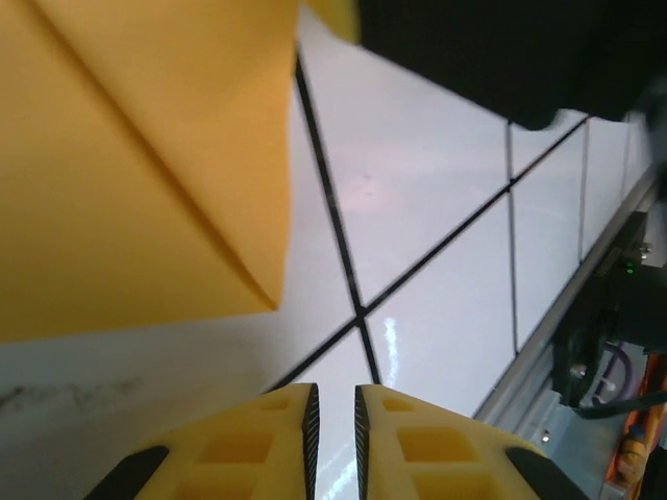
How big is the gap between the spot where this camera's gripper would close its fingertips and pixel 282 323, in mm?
23

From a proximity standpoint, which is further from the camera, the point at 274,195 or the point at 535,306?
the point at 535,306

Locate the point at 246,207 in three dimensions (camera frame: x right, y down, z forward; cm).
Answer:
(-1.8, -0.9, 8.7)

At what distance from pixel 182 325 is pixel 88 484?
0.108 ft

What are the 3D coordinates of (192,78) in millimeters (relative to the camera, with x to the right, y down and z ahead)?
(-25, -32, 75)

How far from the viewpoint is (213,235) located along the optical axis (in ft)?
0.273

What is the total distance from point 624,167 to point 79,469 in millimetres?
382

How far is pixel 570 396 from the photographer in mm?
288

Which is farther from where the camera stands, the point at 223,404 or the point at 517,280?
the point at 517,280

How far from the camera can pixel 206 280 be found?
0.084 meters

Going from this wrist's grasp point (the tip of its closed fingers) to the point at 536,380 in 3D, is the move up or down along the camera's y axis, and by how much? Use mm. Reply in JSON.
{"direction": "down", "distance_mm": 46}

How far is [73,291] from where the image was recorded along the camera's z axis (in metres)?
0.067

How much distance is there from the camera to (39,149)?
6.1 cm

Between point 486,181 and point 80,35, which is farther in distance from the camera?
point 486,181

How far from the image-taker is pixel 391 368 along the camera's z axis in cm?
13.8

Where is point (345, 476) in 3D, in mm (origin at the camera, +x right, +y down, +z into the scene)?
(4, 72, 131)

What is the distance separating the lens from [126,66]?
6.7 centimetres

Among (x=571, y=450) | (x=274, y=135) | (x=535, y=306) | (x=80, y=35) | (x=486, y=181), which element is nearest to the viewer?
(x=80, y=35)

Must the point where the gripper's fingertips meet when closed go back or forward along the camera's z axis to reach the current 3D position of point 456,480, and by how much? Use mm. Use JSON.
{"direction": "back", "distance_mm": 35}

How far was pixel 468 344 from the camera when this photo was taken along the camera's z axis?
0.177m

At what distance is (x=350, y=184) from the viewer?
0.356 ft

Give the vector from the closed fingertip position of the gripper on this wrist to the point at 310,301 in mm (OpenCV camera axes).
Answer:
(-7, -22, 12)

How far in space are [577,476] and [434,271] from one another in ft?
1.326

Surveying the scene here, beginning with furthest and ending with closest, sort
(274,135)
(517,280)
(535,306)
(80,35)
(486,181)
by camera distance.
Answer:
1. (535,306)
2. (517,280)
3. (486,181)
4. (274,135)
5. (80,35)

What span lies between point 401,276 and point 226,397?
2.59 inches

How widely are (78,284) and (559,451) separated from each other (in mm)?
389

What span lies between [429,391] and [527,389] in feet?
0.391
